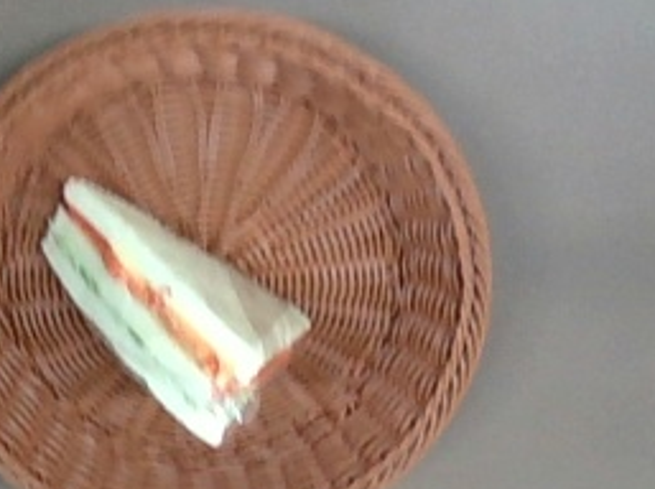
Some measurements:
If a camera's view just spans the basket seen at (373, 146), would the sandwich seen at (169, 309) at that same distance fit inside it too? yes
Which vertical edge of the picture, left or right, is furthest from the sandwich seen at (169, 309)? right
